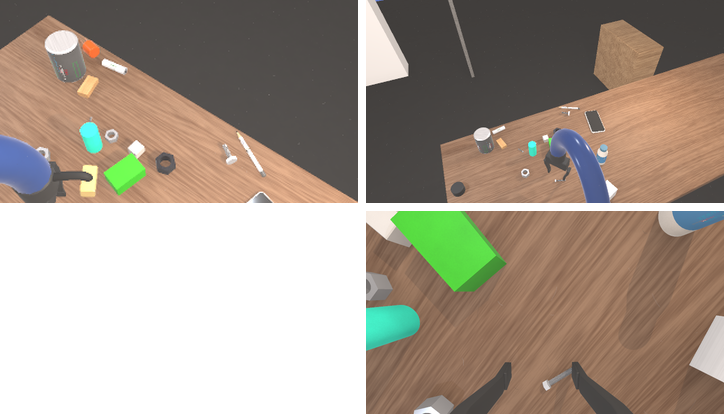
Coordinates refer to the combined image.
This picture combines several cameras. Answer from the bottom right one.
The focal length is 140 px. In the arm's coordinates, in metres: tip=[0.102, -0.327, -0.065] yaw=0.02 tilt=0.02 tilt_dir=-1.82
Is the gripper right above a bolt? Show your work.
Bolt: pixel (556, 379)
Spot straight below the gripper: (541, 364)
Gap right in the image ≈ 0.017 m
Gap up in the image ≈ -0.014 m
Image right, in the arm's axes = (cos(yaw), sin(yaw)) = (cos(0.02), sin(0.02)) = (1.000, 0.020)
Image up, in the arm's axes = (-sin(yaw), cos(yaw)) = (-0.020, 1.000)
Move = gap right · image right + gap up · image up = 0.017 · (1.000, 0.020) + (-0.014) · (-0.020, 1.000) = (0.017, -0.014) m
Goal = tip + move = (0.102, -0.327) + (0.017, -0.014) = (0.119, -0.341) m
Distance to move = √(0.017² + (-0.014)²) = 0.022 m
Lined up (within 0.02 m)? 0.022 ≥ 0.02, so no
